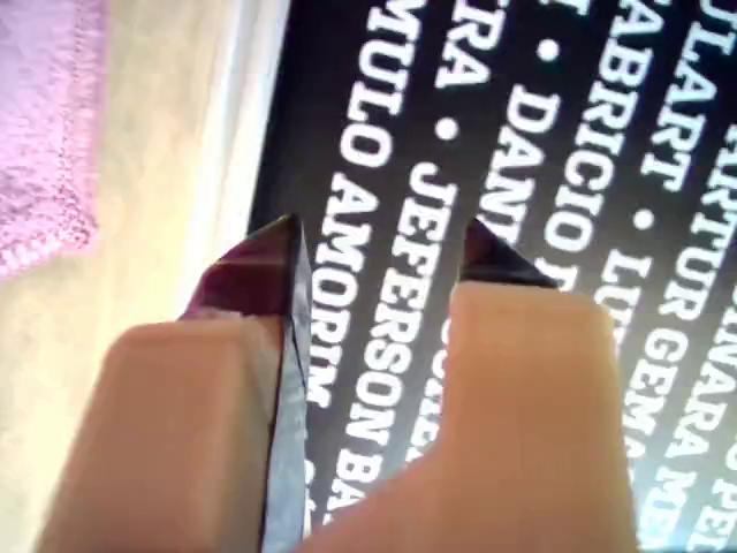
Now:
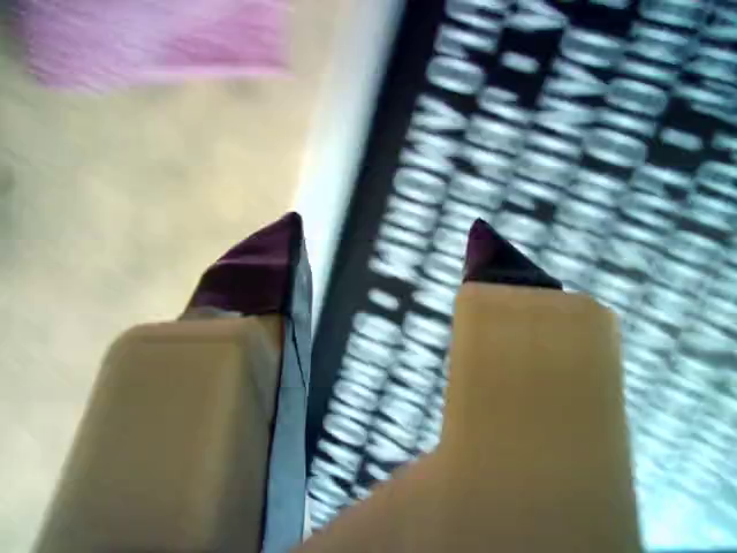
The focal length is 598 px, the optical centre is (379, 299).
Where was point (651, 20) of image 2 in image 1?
[621, 85]
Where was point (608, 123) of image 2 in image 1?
[576, 206]
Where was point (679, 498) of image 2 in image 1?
out of view
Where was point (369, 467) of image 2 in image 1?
out of view
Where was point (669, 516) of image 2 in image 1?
out of view
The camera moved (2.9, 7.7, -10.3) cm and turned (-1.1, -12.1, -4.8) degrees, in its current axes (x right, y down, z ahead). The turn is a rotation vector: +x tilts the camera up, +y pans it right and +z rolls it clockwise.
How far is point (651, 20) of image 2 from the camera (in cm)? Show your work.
In image 1: (621, 85)
Lens distortion: small
With the camera's turn undone = (621, 85) rotated by (1.1, 12.1, 4.8) degrees = (808, 74)
Parallax in x = 808 - 651 = 157 px
Pixels from centre = 808 - 379 = 429 px
Depth = (focal length * move right - pixels from centre * move ahead) / parallax = (598 * 2.9 - 429 * (-10.3)) / 157 = (1734.2 - (-4418.7)) / 157 = 6152.9 / 157 = 39.2 cm
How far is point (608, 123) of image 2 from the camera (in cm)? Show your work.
In image 1: (576, 206)
Lens distortion: small
With the camera's turn undone = (576, 206) rotated by (1.1, 12.1, 4.8) degrees = (738, 208)
Parallax in x = 738 - 608 = 130 px
Pixels from centre = 738 - 379 = 359 px
Depth = (focal length * move right - pixels from centre * move ahead) / parallax = (598 * 2.9 - 359 * (-10.3)) / 130 = (1734.2 - (-3697.7)) / 130 = 5431.9 / 130 = 41.8 cm
